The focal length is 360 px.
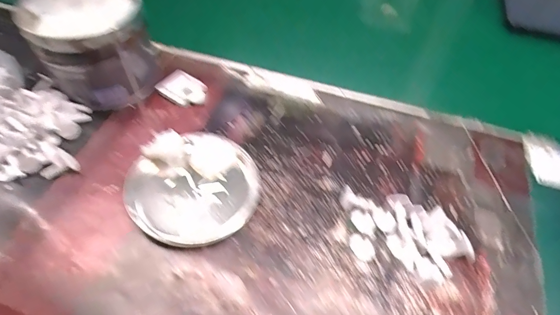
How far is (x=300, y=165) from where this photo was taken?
40.2 centimetres

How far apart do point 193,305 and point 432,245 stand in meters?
0.223

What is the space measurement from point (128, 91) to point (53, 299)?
240 millimetres

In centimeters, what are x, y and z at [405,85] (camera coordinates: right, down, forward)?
(34.4, -19.8, 98.6)

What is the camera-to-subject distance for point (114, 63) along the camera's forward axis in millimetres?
399

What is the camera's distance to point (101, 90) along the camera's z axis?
0.425m

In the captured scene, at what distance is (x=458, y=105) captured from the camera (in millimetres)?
950

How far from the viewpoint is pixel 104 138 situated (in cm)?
42.4

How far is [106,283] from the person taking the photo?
32.0 centimetres

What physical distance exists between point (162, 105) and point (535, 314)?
0.444 metres

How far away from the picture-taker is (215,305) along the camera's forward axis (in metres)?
0.309

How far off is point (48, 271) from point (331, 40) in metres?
0.756

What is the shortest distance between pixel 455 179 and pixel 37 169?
1.490ft

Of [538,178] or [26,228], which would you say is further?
[538,178]

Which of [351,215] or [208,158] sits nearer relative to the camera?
[351,215]

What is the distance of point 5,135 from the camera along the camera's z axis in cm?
39.5

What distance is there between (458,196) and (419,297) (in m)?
0.126

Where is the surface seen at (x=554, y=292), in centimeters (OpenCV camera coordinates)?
(25.7, 12.6, 33.5)

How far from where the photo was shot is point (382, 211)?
357 mm

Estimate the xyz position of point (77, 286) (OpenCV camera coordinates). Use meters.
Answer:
(-0.179, 0.115, 0.317)

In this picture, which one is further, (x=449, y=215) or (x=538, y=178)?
(x=538, y=178)
